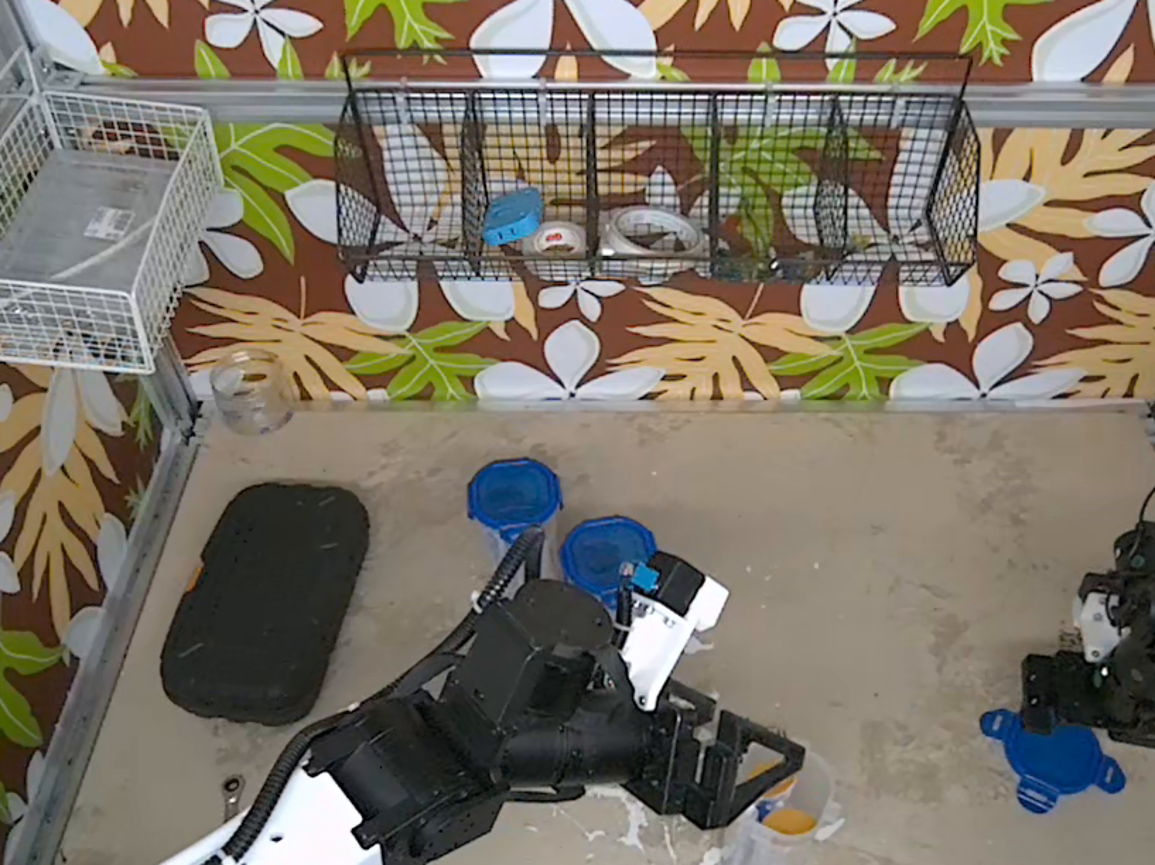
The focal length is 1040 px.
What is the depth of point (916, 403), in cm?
127.5
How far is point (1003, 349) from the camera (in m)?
1.21
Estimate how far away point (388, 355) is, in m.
1.23
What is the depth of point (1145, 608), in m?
0.72
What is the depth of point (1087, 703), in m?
0.86
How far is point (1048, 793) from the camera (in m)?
0.93
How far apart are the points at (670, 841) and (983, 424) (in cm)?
63.3
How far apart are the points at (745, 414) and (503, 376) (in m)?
0.29
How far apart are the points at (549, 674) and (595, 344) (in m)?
0.73
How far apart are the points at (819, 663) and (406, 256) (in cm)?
60.4
